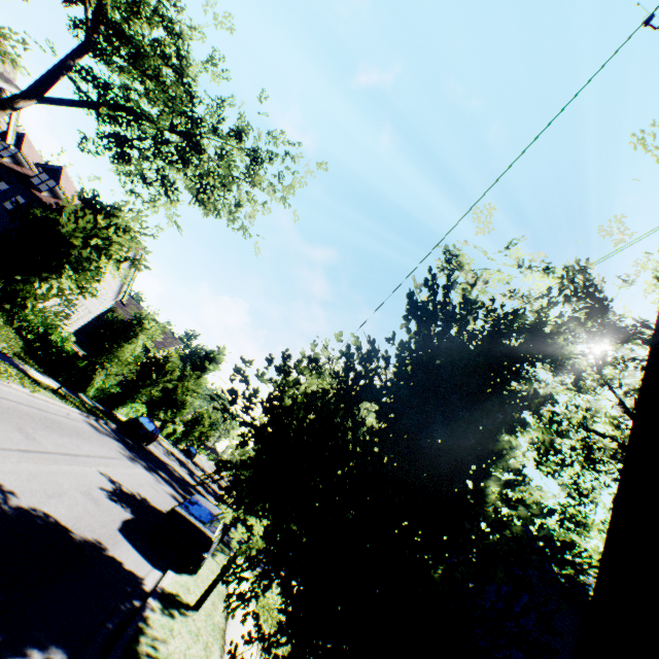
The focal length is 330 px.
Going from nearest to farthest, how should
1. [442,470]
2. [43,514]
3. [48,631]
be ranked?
1. [442,470]
2. [48,631]
3. [43,514]

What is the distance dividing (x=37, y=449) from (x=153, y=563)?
4577 mm

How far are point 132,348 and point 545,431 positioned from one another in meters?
19.4

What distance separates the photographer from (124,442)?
818 inches

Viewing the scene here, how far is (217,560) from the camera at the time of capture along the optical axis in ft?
45.0

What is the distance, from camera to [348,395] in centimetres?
353

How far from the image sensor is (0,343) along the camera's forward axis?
16078mm

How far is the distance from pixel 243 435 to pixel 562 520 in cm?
378

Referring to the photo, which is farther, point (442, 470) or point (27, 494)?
point (27, 494)

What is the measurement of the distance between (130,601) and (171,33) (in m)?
20.3

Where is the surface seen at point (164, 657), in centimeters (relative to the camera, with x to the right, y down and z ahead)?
(-284, 564, 566)

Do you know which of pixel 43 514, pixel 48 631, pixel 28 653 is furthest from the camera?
pixel 43 514

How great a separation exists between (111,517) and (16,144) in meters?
38.8

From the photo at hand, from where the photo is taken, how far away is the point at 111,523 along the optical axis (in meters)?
8.96

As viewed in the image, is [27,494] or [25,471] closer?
[27,494]

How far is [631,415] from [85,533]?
1352 centimetres

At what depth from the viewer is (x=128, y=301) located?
193 ft

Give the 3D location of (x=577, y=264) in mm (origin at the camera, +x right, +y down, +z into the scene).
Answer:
(5111, -1350, 6801)

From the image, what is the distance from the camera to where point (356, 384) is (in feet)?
12.1

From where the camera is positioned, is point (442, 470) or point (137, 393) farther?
point (137, 393)

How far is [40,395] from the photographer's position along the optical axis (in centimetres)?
1405

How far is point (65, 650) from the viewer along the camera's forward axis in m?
4.41

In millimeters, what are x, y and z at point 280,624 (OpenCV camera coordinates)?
(-447, 2698, 3014)
